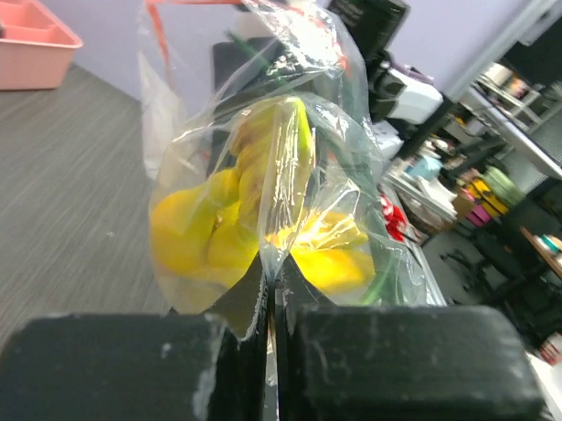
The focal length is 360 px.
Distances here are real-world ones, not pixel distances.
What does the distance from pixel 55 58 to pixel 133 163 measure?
0.596 feet

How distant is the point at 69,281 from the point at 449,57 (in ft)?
2.38

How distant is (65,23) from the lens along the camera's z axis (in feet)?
2.10

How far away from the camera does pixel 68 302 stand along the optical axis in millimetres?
348

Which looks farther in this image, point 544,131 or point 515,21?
point 544,131

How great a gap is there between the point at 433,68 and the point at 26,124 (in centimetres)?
69.3

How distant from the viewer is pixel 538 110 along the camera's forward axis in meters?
4.28

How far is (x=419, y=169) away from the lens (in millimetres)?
1345

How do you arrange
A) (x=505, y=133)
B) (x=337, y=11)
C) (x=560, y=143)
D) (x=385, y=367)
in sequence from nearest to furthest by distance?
(x=385, y=367) → (x=337, y=11) → (x=505, y=133) → (x=560, y=143)

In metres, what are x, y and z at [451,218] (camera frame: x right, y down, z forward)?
(0.672, 0.032, 1.400)

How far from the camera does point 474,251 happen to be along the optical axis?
13.887ft

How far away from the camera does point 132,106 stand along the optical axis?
66.7cm

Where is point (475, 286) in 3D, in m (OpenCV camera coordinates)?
(1.964, 0.765, 3.577)

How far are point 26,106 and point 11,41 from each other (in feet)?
0.29

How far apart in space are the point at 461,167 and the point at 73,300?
1.25 m

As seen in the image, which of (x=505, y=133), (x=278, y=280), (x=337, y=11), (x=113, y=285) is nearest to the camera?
(x=278, y=280)

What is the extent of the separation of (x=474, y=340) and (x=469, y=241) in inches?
191.64

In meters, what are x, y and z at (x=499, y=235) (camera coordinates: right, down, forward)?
(2.432, 0.274, 3.944)

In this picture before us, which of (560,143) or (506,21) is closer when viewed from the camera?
(506,21)

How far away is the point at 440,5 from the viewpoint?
2.069 feet

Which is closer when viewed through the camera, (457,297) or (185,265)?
(185,265)

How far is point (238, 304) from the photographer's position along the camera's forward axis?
0.09 meters

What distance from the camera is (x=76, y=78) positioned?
0.62 m
